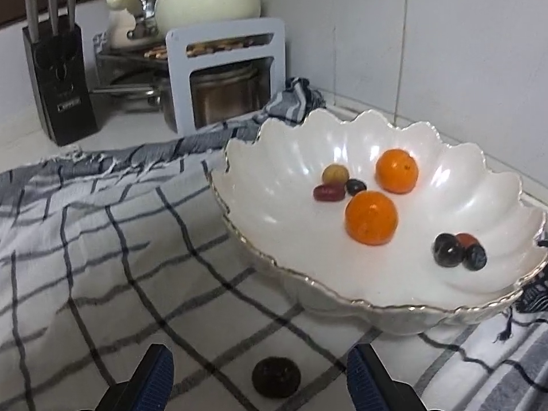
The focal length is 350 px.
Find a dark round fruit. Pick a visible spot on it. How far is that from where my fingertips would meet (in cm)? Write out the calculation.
Where the fingertips would meet: at (263, 351), depth ≈ 12.9 cm
Dark round fruit: at (276, 376), depth ≈ 19.1 cm
Forward = object depth − fingertip depth = 19.1 − 12.9 = 6.2 cm
Right of the fingertips ≈ 0.8 cm
Down from the fingertips ≈ 3.3 cm
Total distance = √(forward² + right² + down²) = √(6.2² + 0.8² + 3.3²) = 7.1 cm
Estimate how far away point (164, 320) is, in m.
0.25
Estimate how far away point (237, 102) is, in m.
0.48
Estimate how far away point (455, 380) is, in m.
0.20
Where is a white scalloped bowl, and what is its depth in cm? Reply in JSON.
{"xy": [283, 157], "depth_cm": 34.7}
